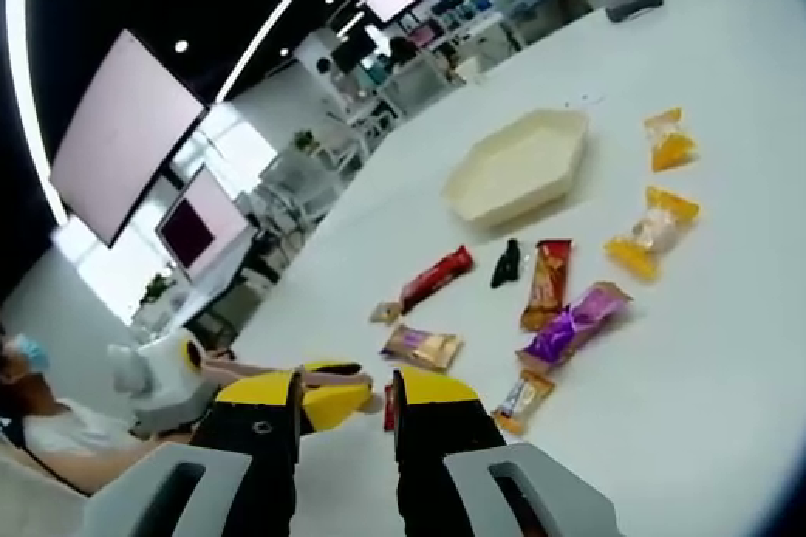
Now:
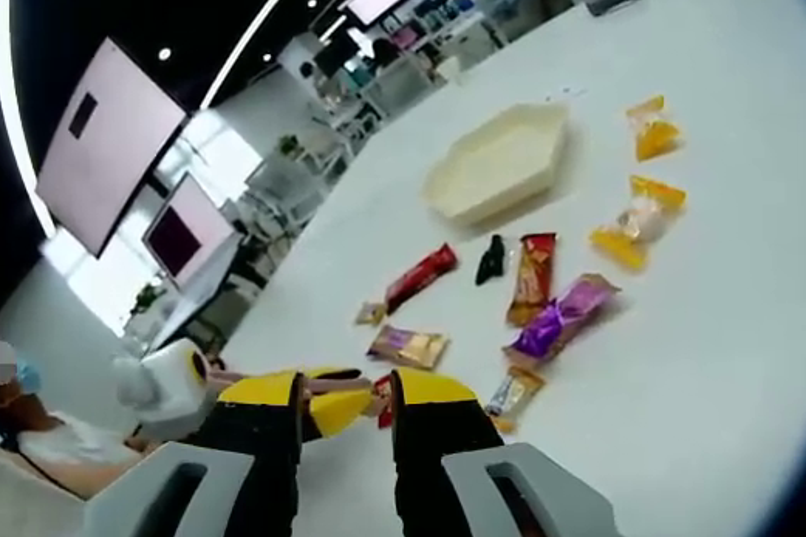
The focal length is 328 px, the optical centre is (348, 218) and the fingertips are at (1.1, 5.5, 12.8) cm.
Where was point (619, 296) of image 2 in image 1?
[631, 305]
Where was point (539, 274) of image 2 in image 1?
[554, 281]
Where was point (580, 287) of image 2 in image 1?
[594, 294]
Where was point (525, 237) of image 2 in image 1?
[541, 243]
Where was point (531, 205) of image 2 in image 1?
[548, 210]
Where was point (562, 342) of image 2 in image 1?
[573, 348]
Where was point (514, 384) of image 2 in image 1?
[526, 387]
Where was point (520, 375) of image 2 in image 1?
[532, 378]
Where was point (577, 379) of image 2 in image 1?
[587, 385]
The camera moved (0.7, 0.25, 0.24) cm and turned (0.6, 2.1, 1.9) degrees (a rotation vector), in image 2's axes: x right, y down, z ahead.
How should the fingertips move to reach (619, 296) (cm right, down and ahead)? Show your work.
Same point in image 1: (631, 305)
Lens distortion: too large to triangulate
Estimated depth: about 15.4 cm
Right of the camera: about 17.6 cm
Down from the camera: about 5.1 cm
From the fingertips = (right, down, depth) - fingertips = (17.6, 5.1, 15.4) - (1.1, 5.5, 12.8) = (16.5, -0.4, 2.6) cm
Between the fingers? no
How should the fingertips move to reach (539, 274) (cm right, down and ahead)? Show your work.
Same point in image 1: (554, 281)
Lens distortion: too large to triangulate
Estimated depth: about 21.1 cm
Right of the camera: about 14.1 cm
Down from the camera: about 4.2 cm
From the fingertips = (right, down, depth) - fingertips = (14.1, 4.2, 21.1) - (1.1, 5.5, 12.8) = (13.0, -1.3, 8.3) cm
Between the fingers? no
